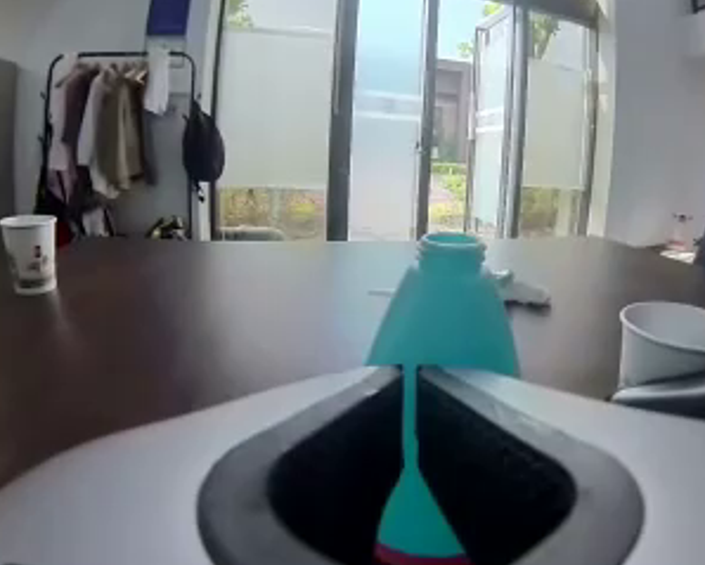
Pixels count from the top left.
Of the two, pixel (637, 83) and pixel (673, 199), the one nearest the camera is pixel (637, 83).
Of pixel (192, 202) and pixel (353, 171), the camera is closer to pixel (192, 202).
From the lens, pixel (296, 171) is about 2.67 m away.
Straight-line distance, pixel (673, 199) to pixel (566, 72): 1.86 m.
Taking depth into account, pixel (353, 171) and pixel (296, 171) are 0.45 m apart.
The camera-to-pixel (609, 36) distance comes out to 2.27 m.
